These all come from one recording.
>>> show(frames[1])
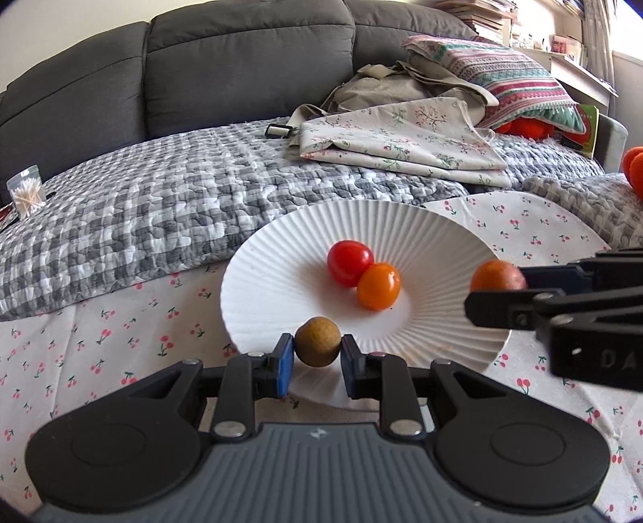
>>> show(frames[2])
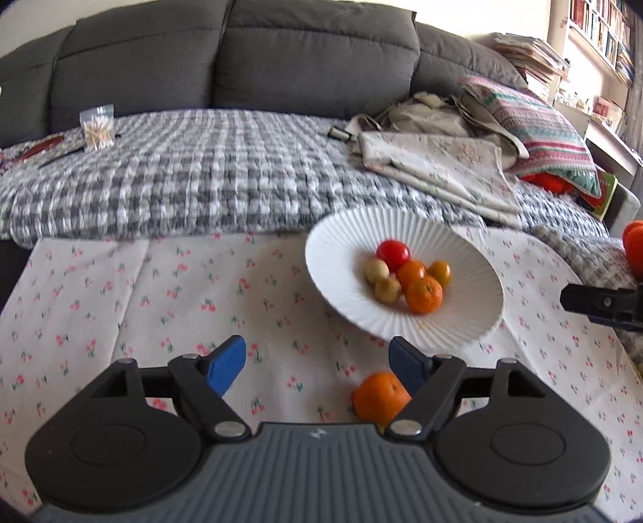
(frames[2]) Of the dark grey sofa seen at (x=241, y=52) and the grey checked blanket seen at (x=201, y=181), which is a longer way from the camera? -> The dark grey sofa.
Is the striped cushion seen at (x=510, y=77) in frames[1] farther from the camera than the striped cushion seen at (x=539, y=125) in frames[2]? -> Nope.
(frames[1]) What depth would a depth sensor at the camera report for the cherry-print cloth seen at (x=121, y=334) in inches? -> Approx. 8.9 inches.
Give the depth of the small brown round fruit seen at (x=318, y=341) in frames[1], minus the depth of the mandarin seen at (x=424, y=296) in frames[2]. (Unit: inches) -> -5.1 inches.
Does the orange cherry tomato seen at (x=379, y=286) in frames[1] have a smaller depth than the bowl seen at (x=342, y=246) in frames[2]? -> Yep.
